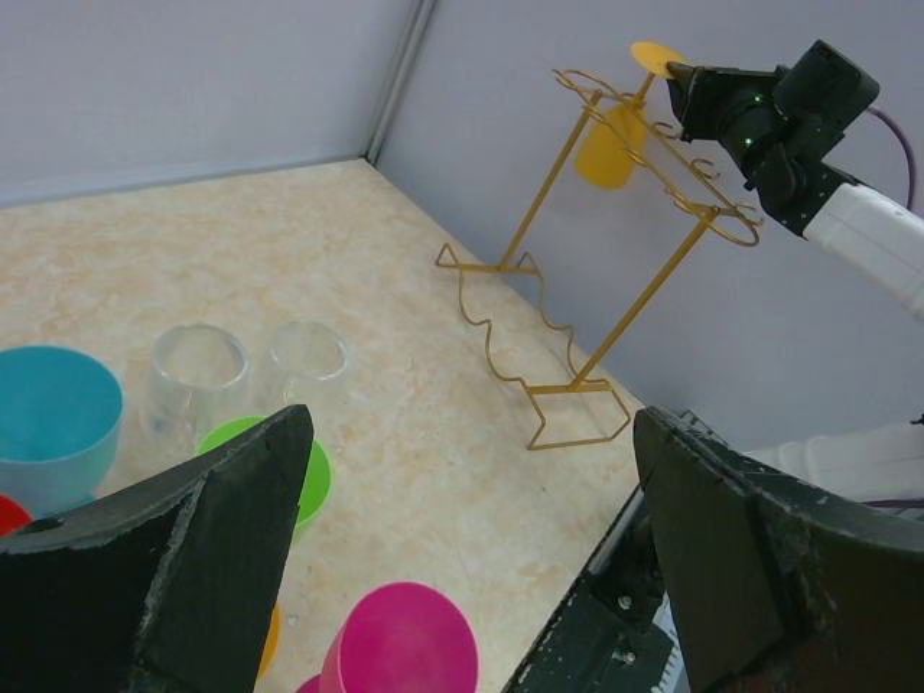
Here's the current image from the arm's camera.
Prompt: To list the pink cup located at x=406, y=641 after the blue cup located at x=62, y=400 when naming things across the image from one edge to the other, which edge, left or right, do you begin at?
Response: Left.

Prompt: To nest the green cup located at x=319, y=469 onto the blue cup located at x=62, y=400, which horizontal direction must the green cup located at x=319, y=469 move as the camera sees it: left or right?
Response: Left.

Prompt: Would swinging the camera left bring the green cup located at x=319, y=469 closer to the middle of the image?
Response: Yes.

